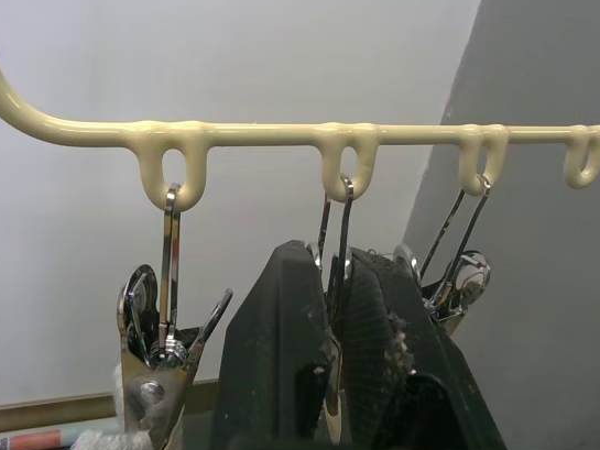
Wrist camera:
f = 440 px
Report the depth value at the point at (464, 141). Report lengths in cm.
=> ~15.7 cm
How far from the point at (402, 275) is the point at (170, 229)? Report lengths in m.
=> ~0.083 m
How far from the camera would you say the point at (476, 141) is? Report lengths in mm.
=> ~157 mm
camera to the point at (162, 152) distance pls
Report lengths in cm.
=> ~10.4 cm
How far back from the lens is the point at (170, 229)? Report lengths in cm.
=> ~13.8 cm
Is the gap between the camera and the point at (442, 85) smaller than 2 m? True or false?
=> true
